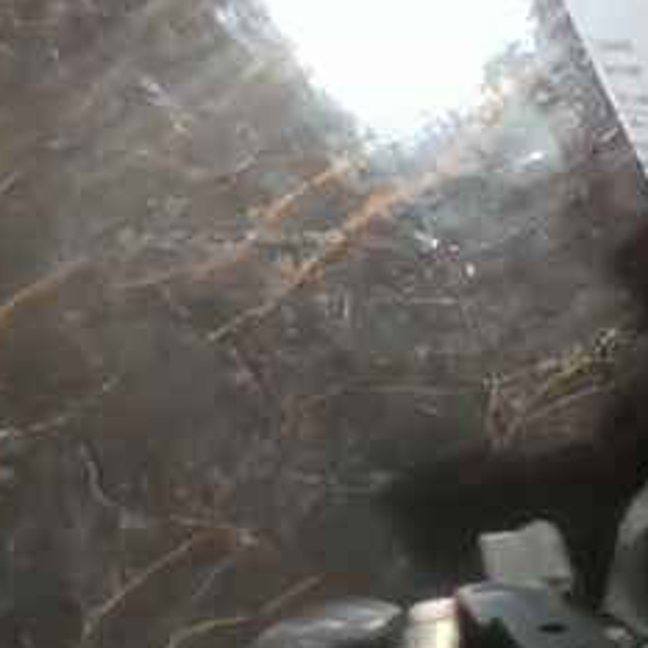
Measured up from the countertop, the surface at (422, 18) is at 0.0 cm.
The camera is 31.8 cm above the countertop.
